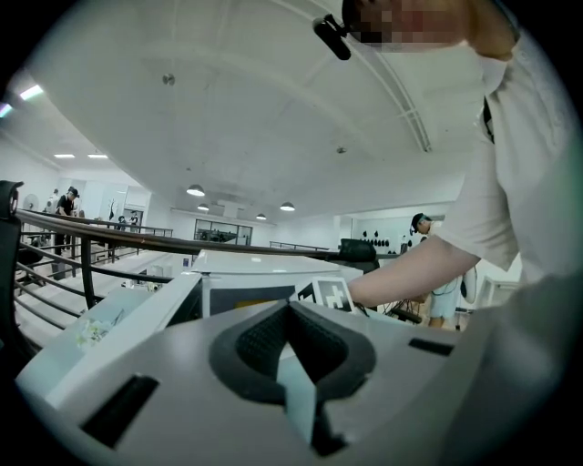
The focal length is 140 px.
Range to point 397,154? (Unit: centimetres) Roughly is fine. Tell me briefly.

The camera sees point 397,154 at a depth of 279 centimetres.

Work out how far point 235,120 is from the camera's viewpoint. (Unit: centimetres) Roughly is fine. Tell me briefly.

Point 235,120 appears at a camera distance of 238 centimetres.

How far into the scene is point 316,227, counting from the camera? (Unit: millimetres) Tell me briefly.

From the viewpoint of this photo, point 316,227 is 5537 millimetres away.

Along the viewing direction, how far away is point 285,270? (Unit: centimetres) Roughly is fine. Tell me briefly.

Along the camera's viewing axis, point 285,270 is 29 centimetres out.

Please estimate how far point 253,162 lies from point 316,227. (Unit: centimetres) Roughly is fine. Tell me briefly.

The estimated distance from point 316,227 to point 253,162 is 338 centimetres.

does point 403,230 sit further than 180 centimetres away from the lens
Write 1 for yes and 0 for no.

1

